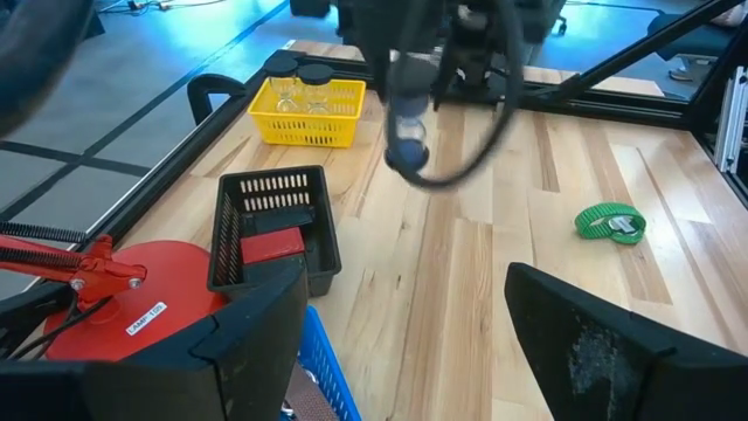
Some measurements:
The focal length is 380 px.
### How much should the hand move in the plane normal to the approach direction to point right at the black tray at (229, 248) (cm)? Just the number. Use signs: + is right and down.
[-15.5, 10.2]

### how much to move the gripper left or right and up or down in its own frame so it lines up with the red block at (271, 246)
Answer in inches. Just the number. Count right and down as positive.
[-4.7, 4.3]

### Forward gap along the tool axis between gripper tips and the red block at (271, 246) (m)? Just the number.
0.259

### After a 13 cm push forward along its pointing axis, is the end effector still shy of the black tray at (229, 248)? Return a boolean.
true

